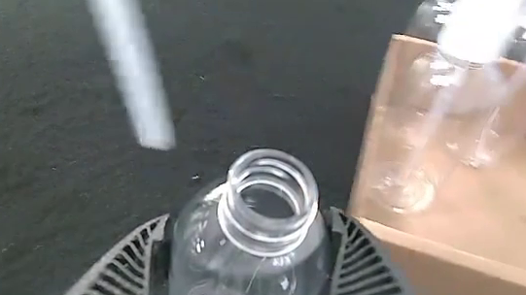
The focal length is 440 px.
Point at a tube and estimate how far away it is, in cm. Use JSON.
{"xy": [122, 37], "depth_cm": 32.7}
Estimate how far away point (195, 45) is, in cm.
32.3
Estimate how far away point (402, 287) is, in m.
0.10
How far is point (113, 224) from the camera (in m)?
0.23
